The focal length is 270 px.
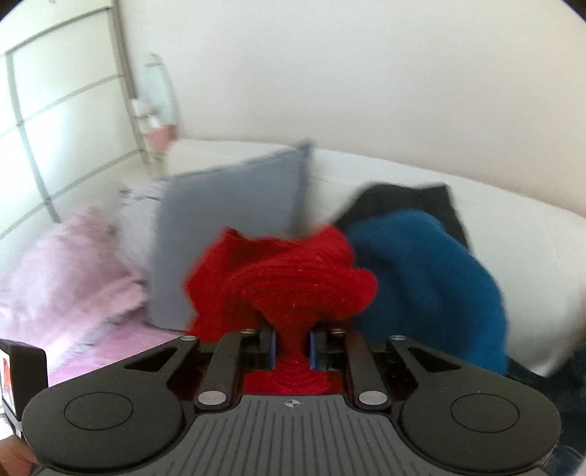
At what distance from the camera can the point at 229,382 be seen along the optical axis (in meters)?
0.063

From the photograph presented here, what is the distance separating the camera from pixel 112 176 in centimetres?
163.1

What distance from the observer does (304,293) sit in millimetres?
109

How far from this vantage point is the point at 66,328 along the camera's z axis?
517 mm

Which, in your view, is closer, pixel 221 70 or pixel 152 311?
pixel 152 311

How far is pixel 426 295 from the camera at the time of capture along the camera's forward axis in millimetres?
197

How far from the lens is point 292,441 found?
0.044 meters

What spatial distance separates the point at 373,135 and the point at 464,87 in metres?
0.259

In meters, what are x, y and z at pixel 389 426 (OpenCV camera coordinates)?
(0.020, 0.036, 0.047)

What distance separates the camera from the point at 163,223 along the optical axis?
0.596 meters

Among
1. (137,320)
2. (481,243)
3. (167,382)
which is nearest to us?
(167,382)

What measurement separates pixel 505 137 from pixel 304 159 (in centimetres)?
42.9

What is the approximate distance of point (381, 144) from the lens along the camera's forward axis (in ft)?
1.923

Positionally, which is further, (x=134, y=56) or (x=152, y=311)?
(x=134, y=56)

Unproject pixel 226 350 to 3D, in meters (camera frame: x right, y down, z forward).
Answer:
(-0.021, 0.030, 0.080)

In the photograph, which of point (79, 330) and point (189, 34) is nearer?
point (79, 330)

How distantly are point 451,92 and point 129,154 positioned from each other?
2.097 meters

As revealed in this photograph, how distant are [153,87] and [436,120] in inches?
60.96

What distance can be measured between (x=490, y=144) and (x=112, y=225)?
1.095 metres

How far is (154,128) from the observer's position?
4.503 ft

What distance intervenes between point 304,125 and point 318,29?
11.32 inches

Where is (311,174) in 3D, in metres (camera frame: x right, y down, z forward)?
(0.037, -0.169, 0.553)

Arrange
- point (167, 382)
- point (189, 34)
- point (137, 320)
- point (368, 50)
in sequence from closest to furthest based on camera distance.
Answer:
point (167, 382)
point (368, 50)
point (137, 320)
point (189, 34)
